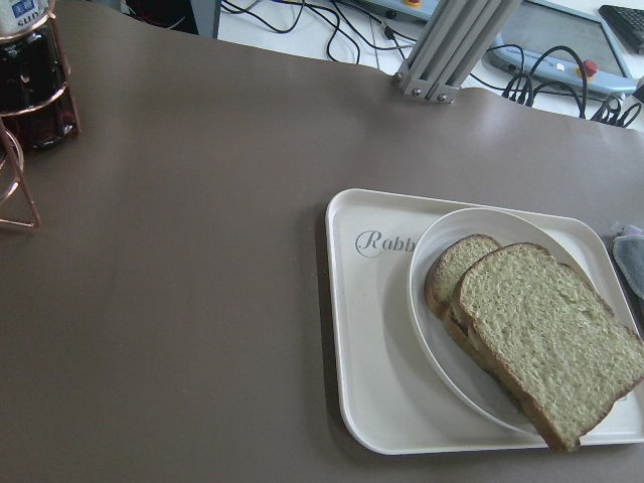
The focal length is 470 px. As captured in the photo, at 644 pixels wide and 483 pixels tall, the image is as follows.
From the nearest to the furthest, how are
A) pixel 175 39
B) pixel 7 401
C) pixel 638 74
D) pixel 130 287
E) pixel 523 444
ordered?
pixel 7 401, pixel 130 287, pixel 523 444, pixel 175 39, pixel 638 74

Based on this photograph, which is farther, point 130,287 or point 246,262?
point 246,262

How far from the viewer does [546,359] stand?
0.355 m

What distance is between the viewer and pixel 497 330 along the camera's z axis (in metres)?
0.366

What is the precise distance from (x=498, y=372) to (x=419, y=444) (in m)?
0.081

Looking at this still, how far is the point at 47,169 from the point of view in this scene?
0.358 m

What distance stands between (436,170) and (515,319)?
18.3 cm

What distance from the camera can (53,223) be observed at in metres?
0.339

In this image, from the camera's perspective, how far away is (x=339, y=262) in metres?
0.396

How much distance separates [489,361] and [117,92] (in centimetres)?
38.8

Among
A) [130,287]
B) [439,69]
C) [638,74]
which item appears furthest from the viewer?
[638,74]

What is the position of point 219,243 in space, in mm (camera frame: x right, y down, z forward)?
(-82, -1, 373)

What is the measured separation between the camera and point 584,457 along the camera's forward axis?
1.243 feet

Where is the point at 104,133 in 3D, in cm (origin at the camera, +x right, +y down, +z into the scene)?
(-18.2, -9.2, 38.9)

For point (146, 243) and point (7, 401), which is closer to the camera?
point (7, 401)

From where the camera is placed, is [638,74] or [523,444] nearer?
[523,444]

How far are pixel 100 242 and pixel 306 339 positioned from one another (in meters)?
0.168

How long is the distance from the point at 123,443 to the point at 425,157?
37.6 centimetres

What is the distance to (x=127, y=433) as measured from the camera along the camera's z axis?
28.9 centimetres

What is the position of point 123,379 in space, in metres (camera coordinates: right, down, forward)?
(-0.129, 0.088, 0.304)

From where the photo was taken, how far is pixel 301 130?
45.7 cm

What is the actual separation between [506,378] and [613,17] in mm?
1045

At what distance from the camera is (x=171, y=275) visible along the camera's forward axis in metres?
0.348
